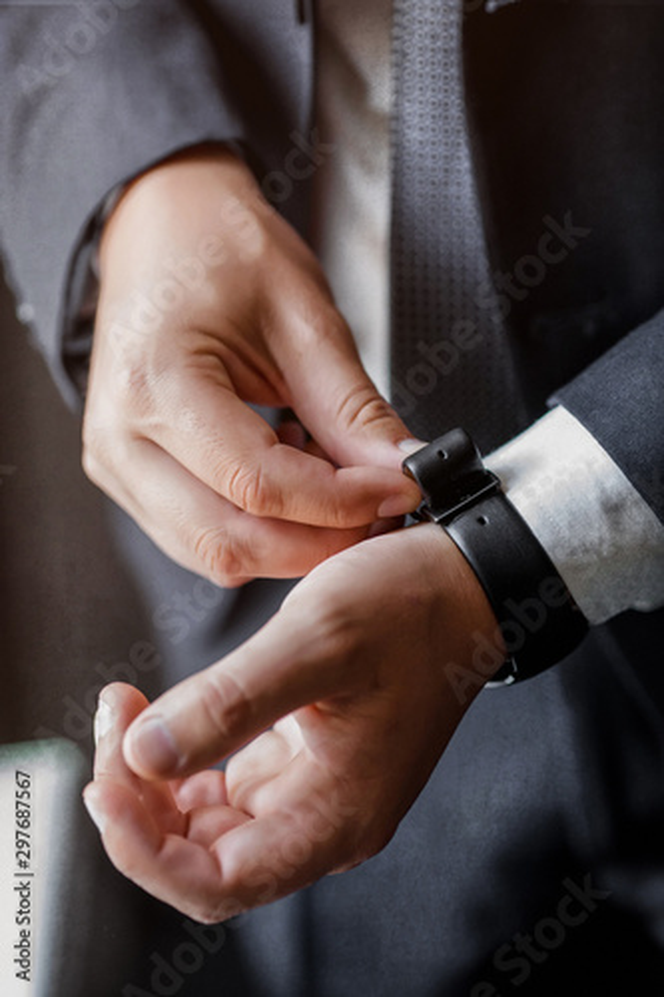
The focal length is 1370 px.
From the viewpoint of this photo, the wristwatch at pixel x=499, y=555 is 14.8in away.
